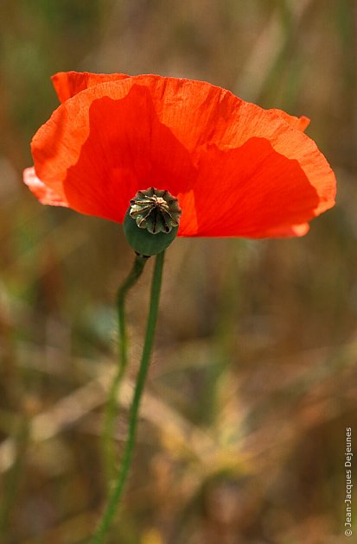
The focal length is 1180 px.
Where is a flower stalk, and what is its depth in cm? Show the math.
Position in the image: (120, 365)
Endpoints: (108, 486), (137, 255)
Size in pixels = √((137 - 108)² + (486 - 255)²) = 233 px
Actual size ≈ 5.7 cm
Depth = focal length × actual size / size in pixels = 1180 × 5.7 / 233 = 28.9 cm
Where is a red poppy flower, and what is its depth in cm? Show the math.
Position in the image: (180, 154)
Endpoints: (37, 131), (333, 183)
Size in pixels = √((333 - 37)² + (183 - 131)²) = 301 px
Actual size ≈ 6.3 cm
Depth = focal length × actual size / size in pixels = 1180 × 6.3 / 301 = 24.7 cm
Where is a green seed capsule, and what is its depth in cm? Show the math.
Position in the image: (151, 221)
Endpoints: (141, 254), (162, 190)
Size in pixels = √((162 - 141)² + (254 - 190)²) = 67 px
Actual size ≈ 1.4 cm
Depth = focal length × actual size / size in pixels = 1180 × 1.4 / 67 = 24.7 cm
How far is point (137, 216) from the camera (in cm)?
24.6
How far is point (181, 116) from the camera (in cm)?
24.1
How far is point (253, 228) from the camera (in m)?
0.259
